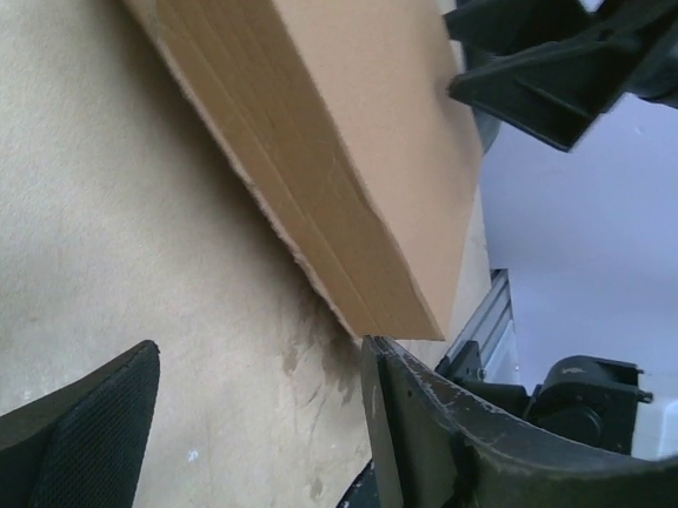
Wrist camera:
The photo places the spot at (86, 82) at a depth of 7 inches.
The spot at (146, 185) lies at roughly 8 inches from the camera.
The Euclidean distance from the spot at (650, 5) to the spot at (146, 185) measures 10 inches.
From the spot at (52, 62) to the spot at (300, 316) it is 7 inches.
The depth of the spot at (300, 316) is 11 inches.
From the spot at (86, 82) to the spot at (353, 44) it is 4 inches.
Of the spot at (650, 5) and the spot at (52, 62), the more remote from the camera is the spot at (650, 5).
